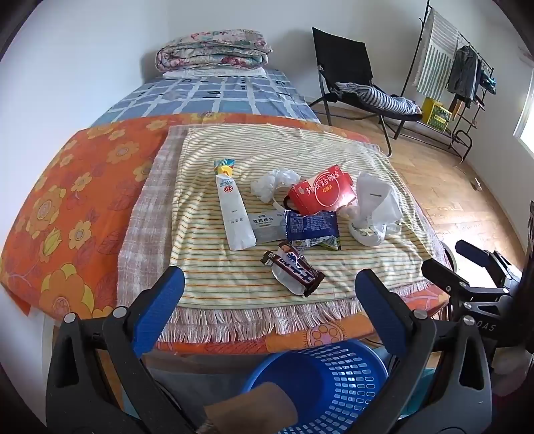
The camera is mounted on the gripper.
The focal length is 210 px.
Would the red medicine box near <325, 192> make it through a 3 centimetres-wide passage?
no

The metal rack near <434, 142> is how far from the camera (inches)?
roughly 73.7 inches

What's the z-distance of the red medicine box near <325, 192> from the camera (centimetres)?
roughly 35.5 centimetres

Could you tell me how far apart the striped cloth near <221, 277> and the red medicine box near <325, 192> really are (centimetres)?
roughly 22.6 centimetres

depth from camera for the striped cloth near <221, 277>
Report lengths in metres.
roughly 0.264 metres

